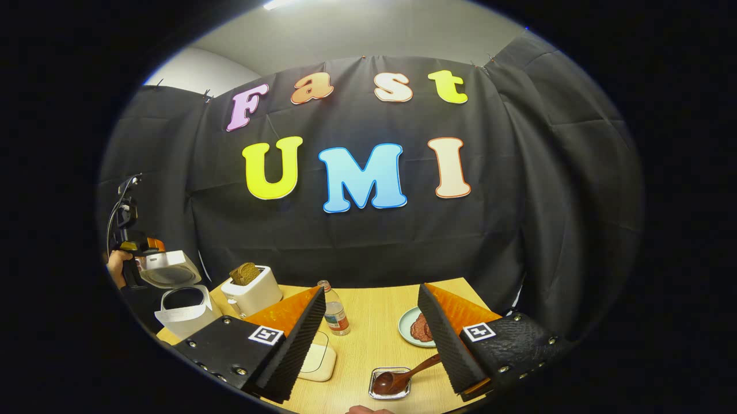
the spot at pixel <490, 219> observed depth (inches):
28.1
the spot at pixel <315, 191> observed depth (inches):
30.1
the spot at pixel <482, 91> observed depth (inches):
26.6
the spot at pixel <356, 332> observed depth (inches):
17.1
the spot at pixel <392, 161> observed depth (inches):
29.6
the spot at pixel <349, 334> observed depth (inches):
16.7
